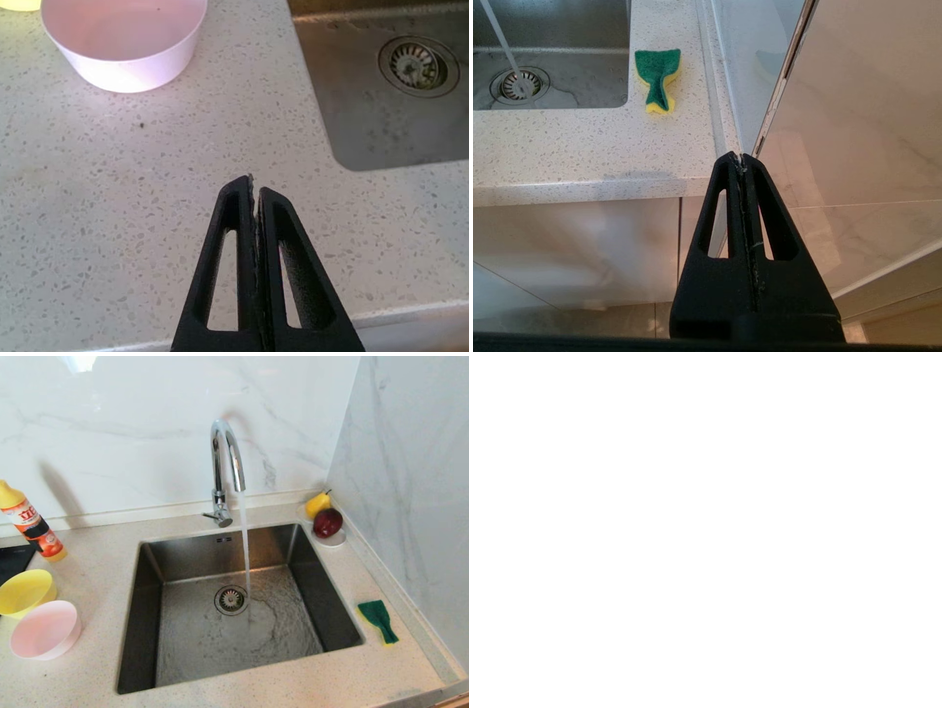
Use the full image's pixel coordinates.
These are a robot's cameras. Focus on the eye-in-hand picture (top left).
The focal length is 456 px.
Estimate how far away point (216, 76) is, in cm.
35.0
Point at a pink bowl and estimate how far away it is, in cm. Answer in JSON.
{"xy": [125, 22], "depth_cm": 36.3}
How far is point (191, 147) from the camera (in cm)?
32.5
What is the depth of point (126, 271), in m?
0.289
